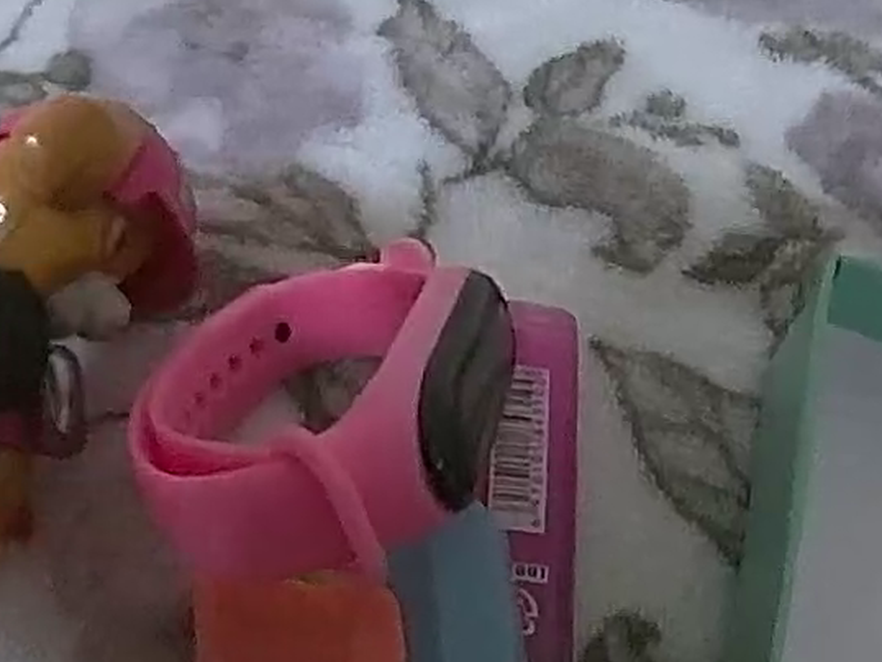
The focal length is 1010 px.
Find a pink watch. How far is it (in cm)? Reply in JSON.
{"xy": [299, 503], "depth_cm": 10.9}
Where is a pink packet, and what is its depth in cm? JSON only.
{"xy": [535, 443], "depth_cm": 14.4}
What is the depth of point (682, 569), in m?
0.15
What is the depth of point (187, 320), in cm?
16.8
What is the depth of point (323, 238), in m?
0.17
